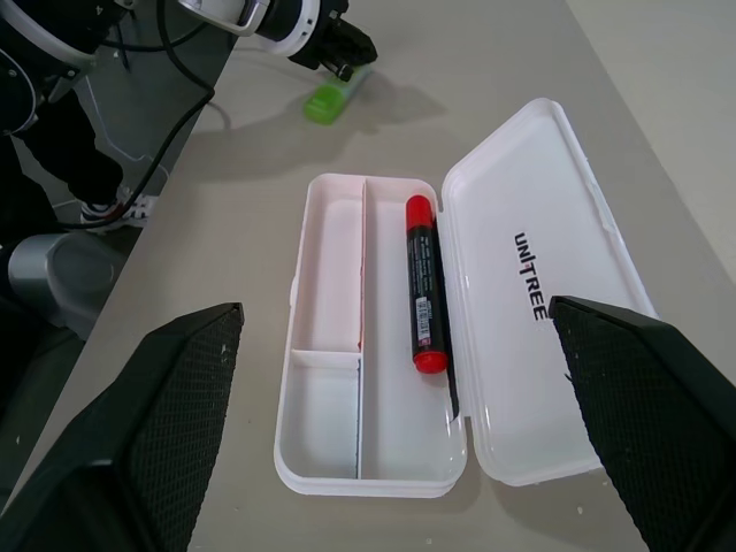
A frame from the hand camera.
> How far does point (84, 280) lie from the point of view of this shot?
41.6 cm
> How far does point (389, 202) lie from the point of view of this shot?
31.0 cm
> How far does point (641, 344) lie from the point of view of this shot?
7.2 cm
